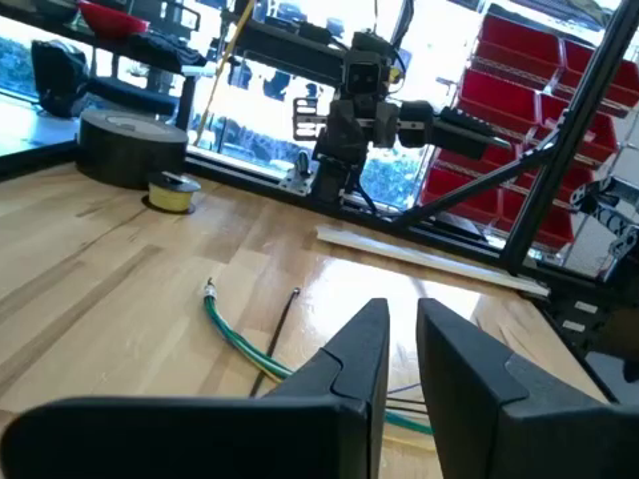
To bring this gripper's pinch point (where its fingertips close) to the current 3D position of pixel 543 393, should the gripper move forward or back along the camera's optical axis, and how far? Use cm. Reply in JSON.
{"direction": "back", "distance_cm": 5.1}

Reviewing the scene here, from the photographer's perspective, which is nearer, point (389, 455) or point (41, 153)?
point (389, 455)

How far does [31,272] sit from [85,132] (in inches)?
10.73

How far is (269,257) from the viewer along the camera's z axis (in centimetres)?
51.3

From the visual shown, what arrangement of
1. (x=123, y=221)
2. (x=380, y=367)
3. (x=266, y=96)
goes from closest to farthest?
(x=380, y=367), (x=123, y=221), (x=266, y=96)

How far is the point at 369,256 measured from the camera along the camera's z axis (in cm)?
59.6

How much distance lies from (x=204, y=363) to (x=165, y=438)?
316mm

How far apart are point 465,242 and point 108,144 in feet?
1.951

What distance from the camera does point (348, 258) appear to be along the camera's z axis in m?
0.567

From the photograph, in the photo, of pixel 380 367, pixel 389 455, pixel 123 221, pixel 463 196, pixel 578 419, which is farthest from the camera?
pixel 463 196

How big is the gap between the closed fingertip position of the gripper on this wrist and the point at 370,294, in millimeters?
392

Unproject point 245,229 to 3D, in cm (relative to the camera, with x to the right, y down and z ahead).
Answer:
(-9.3, -1.3, 56.5)

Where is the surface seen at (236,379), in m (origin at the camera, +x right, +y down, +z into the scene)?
(-0.061, 0.104, 0.326)

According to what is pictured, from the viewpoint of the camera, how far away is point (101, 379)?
0.297 metres

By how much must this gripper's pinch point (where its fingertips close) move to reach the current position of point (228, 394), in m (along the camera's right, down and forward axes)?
(-0.085, 0.090, 0.204)

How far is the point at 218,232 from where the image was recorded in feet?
1.765

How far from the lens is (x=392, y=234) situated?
0.729 meters

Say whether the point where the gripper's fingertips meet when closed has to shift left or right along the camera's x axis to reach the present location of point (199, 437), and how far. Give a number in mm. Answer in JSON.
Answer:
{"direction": "left", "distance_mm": 31}

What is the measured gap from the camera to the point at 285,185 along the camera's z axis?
717 mm

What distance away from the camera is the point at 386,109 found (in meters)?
0.588

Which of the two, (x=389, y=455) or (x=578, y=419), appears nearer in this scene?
(x=578, y=419)

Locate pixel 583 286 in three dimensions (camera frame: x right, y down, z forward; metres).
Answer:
(0.489, 0.087, 0.747)

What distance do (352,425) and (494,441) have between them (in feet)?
0.096

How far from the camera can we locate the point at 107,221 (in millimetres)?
490

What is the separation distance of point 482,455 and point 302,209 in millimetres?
636

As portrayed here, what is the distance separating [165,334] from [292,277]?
165 mm

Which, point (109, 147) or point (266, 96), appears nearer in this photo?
point (109, 147)
